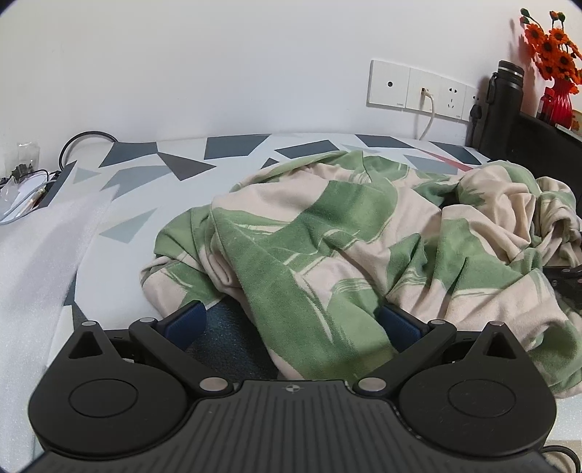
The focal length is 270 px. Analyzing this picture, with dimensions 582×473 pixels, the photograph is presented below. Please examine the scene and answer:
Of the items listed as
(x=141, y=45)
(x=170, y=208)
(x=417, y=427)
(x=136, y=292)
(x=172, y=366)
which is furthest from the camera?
(x=141, y=45)

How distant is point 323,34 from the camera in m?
0.361

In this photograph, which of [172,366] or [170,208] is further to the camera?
[170,208]

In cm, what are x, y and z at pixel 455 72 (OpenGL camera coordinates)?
(35.8, 36.7, -42.4)

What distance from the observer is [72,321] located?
0.131 meters

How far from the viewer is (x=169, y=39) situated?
31.7 centimetres

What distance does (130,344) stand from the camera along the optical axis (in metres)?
0.081

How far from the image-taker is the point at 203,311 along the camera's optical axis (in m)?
0.129

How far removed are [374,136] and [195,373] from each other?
50.6 cm

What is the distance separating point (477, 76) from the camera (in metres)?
0.430

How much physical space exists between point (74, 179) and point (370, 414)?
0.460m

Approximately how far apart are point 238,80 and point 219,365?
425mm

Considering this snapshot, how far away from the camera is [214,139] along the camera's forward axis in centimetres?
41.1

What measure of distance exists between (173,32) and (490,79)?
25.65 inches

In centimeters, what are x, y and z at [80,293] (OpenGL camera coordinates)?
(-15.4, -3.9, -15.1)

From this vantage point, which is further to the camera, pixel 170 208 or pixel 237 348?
pixel 170 208

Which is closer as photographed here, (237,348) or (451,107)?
(237,348)

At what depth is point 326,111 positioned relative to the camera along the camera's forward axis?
0.449m

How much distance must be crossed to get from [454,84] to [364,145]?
29.5 centimetres

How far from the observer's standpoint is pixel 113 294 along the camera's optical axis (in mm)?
155

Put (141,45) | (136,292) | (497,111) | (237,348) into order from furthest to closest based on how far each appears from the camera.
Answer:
(497,111) > (141,45) > (136,292) > (237,348)

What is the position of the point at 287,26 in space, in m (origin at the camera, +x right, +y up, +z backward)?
(-0.006, 0.354, -0.345)

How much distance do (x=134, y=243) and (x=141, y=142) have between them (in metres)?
0.304
